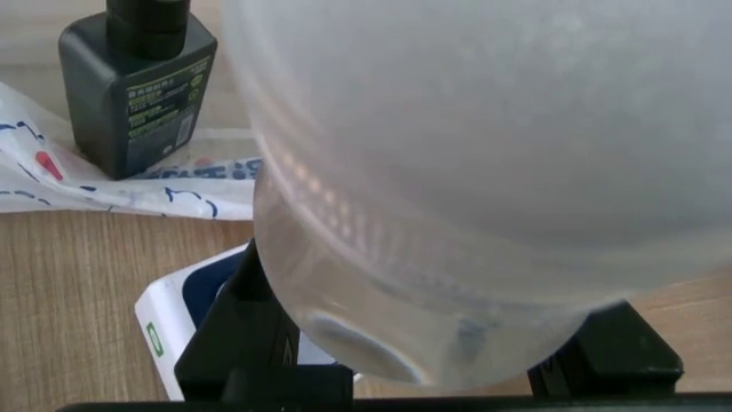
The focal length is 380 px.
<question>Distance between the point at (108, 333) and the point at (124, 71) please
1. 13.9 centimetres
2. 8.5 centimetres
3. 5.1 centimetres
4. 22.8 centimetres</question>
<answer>1</answer>
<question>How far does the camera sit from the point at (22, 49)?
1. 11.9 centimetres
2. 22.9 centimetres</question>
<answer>2</answer>
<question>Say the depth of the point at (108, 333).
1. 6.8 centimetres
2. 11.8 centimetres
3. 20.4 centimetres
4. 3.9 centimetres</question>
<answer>3</answer>
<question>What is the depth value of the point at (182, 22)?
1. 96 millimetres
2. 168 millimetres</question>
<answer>2</answer>
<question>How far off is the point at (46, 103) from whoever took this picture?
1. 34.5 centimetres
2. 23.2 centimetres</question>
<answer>2</answer>
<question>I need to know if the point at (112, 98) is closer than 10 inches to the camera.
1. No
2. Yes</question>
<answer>2</answer>
